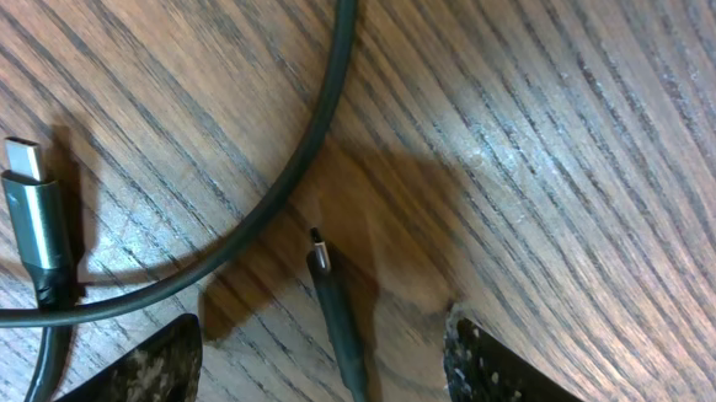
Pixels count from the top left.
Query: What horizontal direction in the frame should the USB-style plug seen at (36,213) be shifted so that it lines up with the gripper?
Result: Right
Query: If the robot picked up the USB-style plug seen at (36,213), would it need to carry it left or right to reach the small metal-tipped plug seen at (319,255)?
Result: Right
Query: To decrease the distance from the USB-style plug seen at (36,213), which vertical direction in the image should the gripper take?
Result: Up
